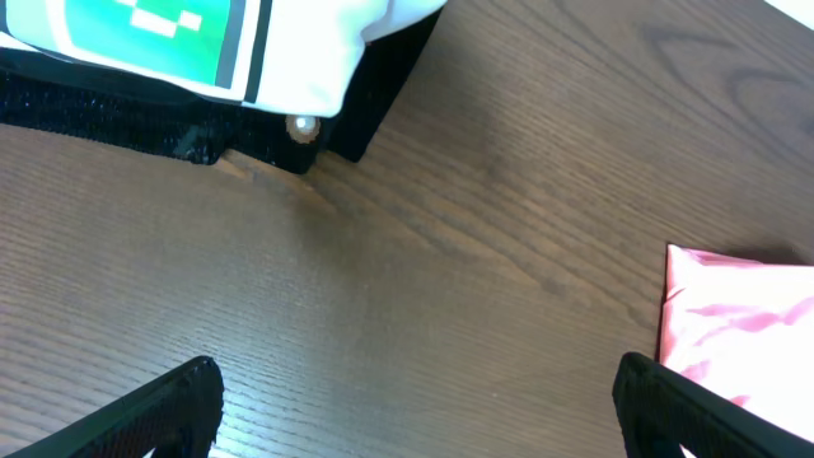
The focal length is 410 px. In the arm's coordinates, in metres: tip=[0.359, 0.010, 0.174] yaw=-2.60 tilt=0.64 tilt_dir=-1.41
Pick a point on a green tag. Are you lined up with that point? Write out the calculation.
Green tag: at (162, 36)
Spot straight below the gripper: (332, 316)
Gap right in the image ≈ -0.090 m
Gap up in the image ≈ 0.132 m
Image right, in the arm's axes = (cos(yaw), sin(yaw)) = (cos(-2.60), sin(-2.60)) = (-0.857, -0.516)
Image up, in the arm's axes = (-sin(yaw), cos(yaw)) = (0.516, -0.857)
Move = gap right · image right + gap up · image up = -0.090 · (-0.857, -0.516) + 0.132 · (0.516, -0.857) = (0.145, -0.067) m
Goal = tip + move = (0.359, 0.010) + (0.145, -0.067) = (0.504, -0.057) m
Length of the move = √(0.145² + (-0.067)²) = 0.160 m
Lined up (within 0.02 m)? 0.160 ≥ 0.02, so no
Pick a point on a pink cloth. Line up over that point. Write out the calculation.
Pink cloth: at (739, 305)
Spot straight below the gripper: (332, 316)
Gap right in the image ≈ 0.336 m
Gap up in the image ≈ 0.007 m
Image right, in the arm's axes = (cos(yaw), sin(yaw)) = (cos(-2.60), sin(-2.60)) = (-0.857, -0.516)
Image up, in the arm's axes = (-sin(yaw), cos(yaw)) = (0.516, -0.857)
Move = gap right · image right + gap up · image up = 0.336 · (-0.857, -0.516) + 0.007 · (0.516, -0.857) = (-0.284, -0.179) m
Goal = tip + move = (0.359, 0.010) + (-0.284, -0.179) = (0.075, -0.169) m
Length of the move = √((-0.284)² + (-0.179)²) = 0.336 m
Already lined up (within 0.02 m)? 0.336 ≥ 0.02, so no
